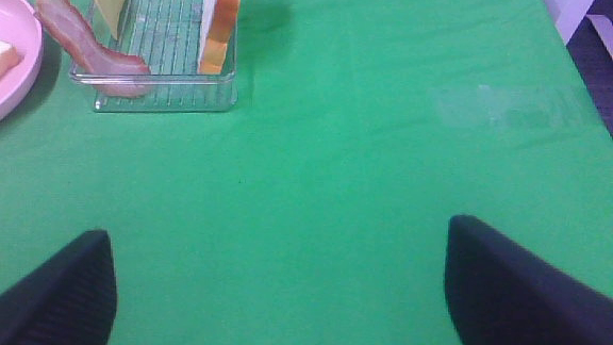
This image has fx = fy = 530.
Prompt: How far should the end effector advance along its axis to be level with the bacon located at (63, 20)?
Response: Approximately 328 millimeters

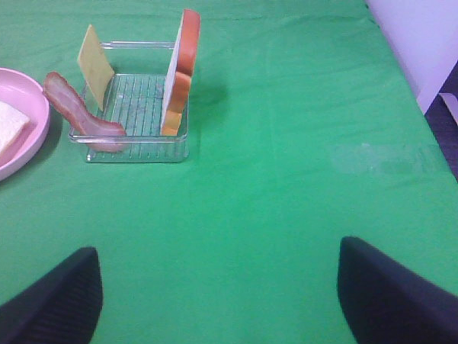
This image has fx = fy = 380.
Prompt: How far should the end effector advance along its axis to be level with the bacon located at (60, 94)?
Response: Approximately 325 millimeters

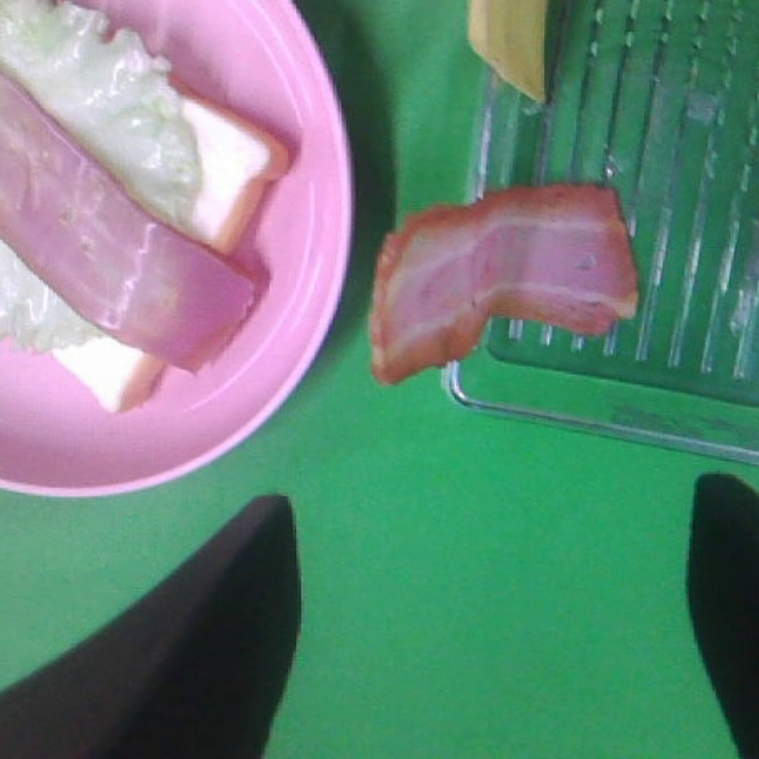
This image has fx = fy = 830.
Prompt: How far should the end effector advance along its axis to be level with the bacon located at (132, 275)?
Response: Approximately 159 millimeters

